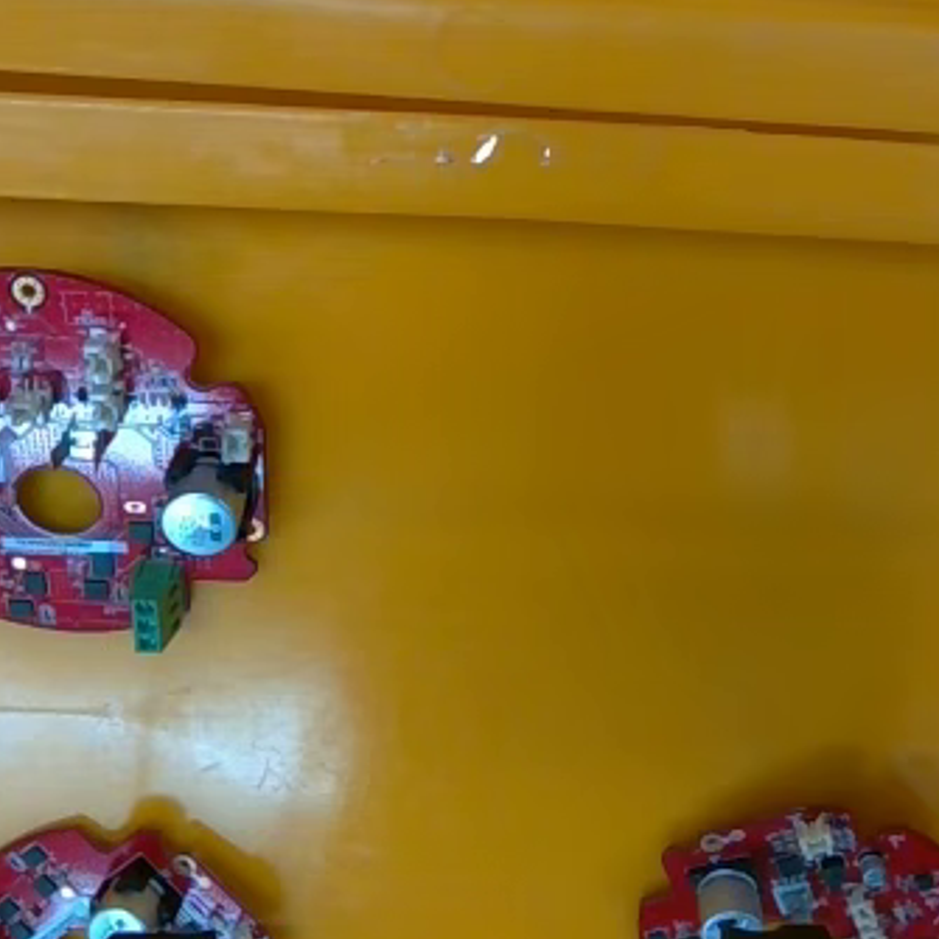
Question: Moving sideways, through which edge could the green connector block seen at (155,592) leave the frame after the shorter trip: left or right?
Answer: left

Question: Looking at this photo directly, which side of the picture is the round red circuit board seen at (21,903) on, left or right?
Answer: left

